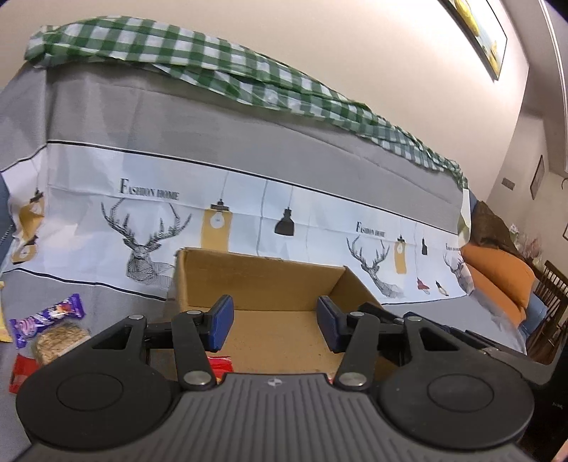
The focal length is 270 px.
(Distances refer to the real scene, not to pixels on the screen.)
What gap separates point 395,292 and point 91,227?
2.597 ft

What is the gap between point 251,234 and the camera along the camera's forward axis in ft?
1.94

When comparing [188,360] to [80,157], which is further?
[80,157]

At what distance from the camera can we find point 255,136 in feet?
1.79

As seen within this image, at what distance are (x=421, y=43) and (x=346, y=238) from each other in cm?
87.3

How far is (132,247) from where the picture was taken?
1.501 feet

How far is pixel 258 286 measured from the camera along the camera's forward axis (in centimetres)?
38.8

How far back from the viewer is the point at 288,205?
63.0 centimetres

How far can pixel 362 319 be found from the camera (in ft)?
0.31

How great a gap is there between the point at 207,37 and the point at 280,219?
47.1 centimetres

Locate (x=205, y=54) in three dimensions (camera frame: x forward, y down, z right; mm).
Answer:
(429, -374, -144)

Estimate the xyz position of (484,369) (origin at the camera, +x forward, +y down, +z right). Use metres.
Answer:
(0.050, 0.037, 0.059)

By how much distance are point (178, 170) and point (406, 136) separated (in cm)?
72.6

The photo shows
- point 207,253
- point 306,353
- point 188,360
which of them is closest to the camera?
point 188,360

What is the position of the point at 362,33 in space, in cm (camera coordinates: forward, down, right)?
(63.5, -66.8, 28.0)

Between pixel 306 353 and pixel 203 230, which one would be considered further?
pixel 203 230

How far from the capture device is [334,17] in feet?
1.92

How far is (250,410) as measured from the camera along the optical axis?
4.8 centimetres

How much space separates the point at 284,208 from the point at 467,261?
40.89 inches

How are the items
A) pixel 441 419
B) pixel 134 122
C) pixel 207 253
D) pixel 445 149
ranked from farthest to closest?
pixel 445 149 → pixel 134 122 → pixel 207 253 → pixel 441 419

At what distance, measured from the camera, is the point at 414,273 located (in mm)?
849

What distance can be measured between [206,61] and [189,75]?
4.7 centimetres

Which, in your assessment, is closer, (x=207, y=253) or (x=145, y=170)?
(x=207, y=253)
